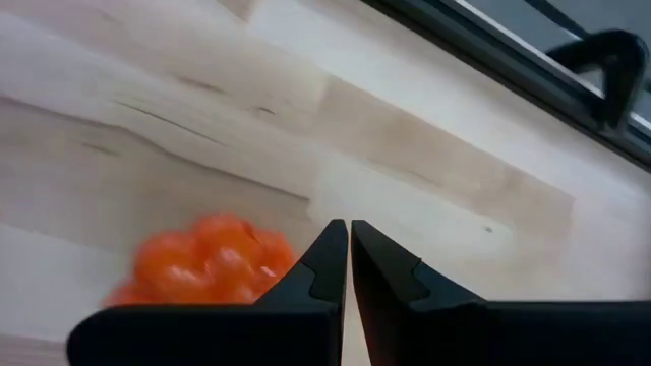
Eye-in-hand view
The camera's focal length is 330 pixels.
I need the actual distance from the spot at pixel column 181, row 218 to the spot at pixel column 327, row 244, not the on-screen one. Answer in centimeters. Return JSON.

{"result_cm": 11.2}

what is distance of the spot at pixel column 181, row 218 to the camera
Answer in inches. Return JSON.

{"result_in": 6.7}

